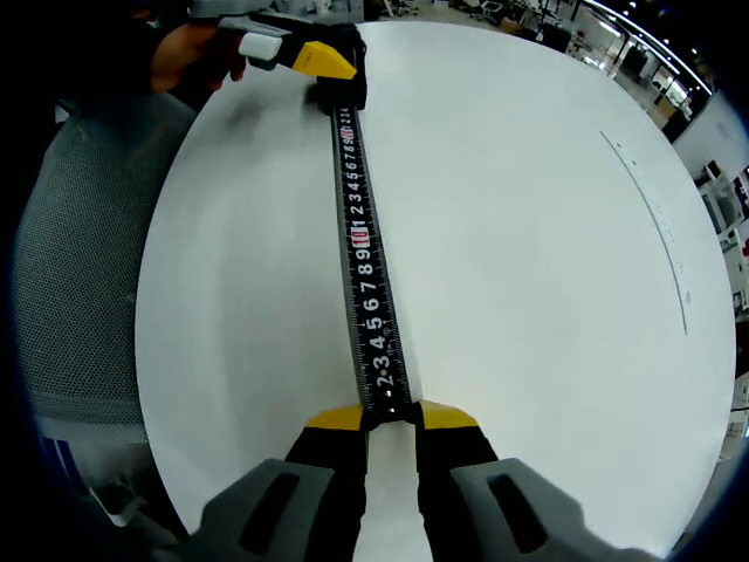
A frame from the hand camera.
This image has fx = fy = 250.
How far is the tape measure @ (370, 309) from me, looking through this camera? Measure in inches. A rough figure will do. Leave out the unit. 5
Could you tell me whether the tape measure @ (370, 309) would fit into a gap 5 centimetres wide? yep
